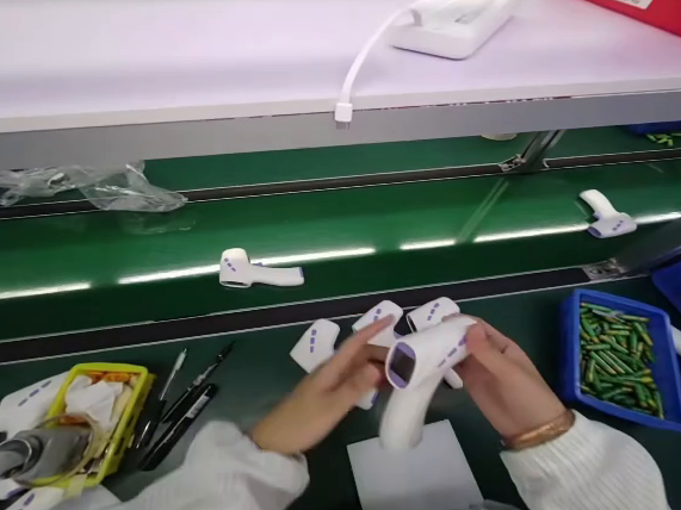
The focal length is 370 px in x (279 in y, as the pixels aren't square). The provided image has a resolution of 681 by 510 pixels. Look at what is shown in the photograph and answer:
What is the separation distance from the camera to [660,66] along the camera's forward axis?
237 millimetres

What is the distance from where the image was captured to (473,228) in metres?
1.208

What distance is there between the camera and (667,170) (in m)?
1.135

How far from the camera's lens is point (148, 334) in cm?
63.1

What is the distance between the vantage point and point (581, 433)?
0.997 ft

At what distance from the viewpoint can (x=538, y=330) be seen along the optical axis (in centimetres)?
69.7

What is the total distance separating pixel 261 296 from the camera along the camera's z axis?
2.210 feet

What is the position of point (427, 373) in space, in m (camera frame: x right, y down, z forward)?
(0.067, 0.115, 0.318)

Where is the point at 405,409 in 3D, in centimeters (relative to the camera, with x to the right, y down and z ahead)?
(5.2, 15.7, 33.9)

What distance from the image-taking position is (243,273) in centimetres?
66.3

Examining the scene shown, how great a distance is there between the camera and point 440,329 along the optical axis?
0.326 metres

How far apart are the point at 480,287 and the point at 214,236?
90.6cm

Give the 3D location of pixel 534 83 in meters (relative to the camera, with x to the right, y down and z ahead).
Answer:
(0.135, -0.156, 0.227)
